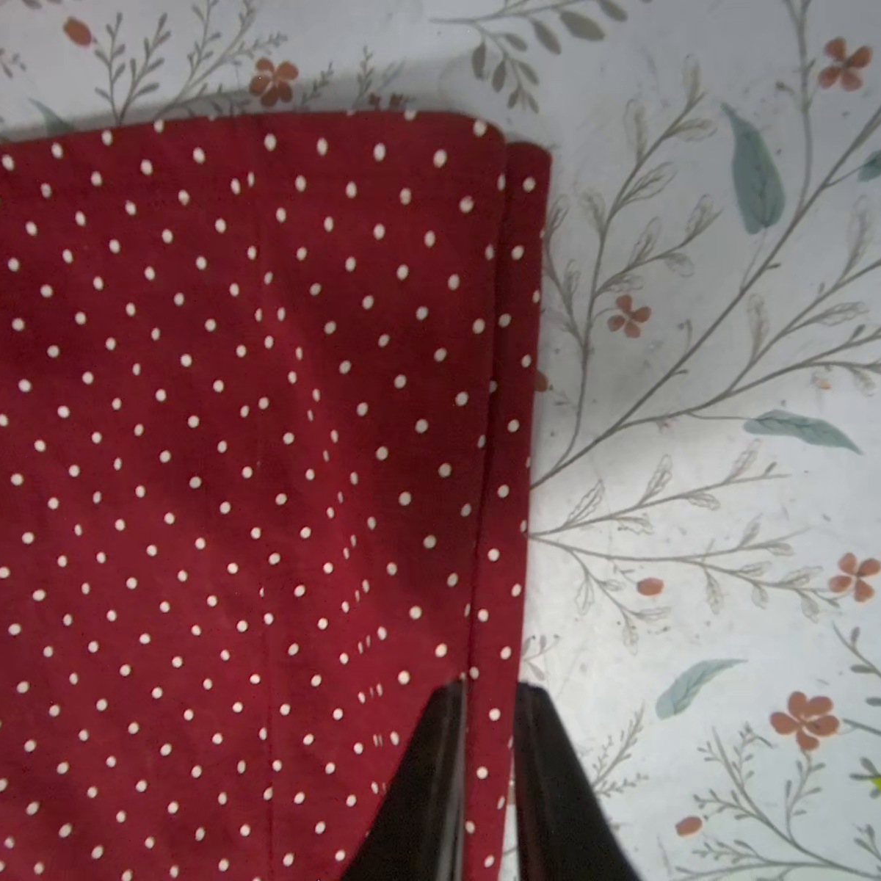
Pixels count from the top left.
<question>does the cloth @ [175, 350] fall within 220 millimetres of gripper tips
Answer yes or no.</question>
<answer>Yes.</answer>
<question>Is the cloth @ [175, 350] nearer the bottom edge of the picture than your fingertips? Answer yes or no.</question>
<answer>No.</answer>
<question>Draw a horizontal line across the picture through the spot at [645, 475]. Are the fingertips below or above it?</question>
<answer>Below.</answer>
